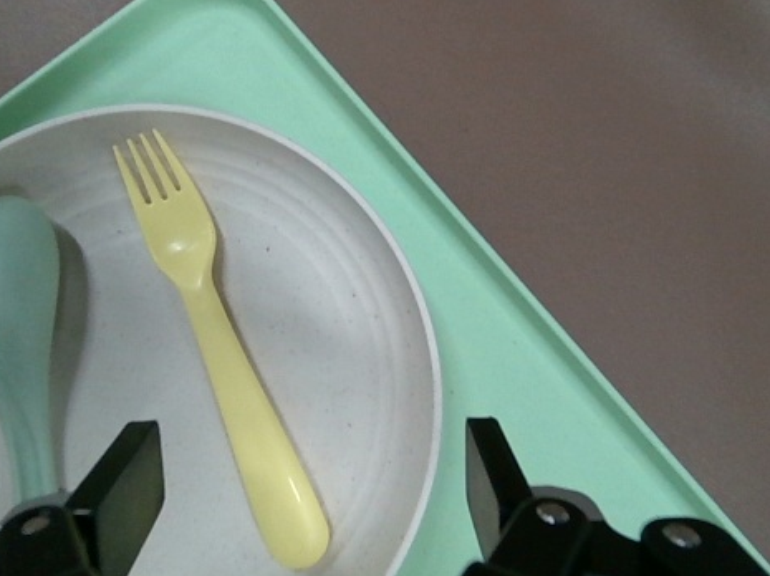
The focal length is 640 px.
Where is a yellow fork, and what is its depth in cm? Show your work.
Location: (171, 209)
Endpoints: (141, 134), (310, 565)
Size in the image = √((310 − 141)² + (565 − 134)²) = 463 px
Real size ≈ 16.1 cm
Depth = focal length × real size ÷ size in the image = 640 × 16.1 ÷ 463 = 22.3 cm
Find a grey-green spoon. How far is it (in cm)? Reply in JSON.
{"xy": [5, 259], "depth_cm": 21.2}
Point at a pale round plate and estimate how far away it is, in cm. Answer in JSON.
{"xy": [317, 283], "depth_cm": 23.8}
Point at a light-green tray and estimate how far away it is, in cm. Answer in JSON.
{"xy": [207, 43], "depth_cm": 25.6}
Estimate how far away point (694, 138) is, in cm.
26.1
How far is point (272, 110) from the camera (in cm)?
25.3
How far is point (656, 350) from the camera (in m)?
0.24
